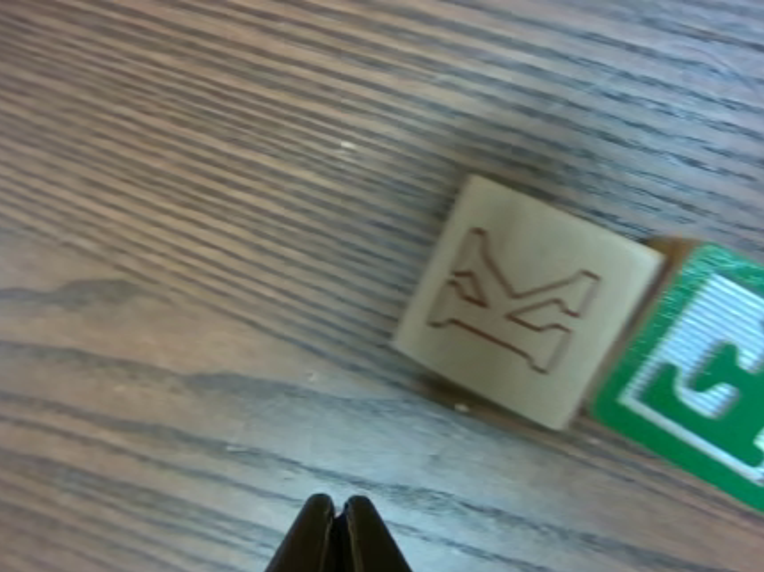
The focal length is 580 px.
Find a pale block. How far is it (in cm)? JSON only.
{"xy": [537, 281], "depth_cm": 8.4}
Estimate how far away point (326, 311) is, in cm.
12.6
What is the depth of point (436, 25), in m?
0.110
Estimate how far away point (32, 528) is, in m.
0.164
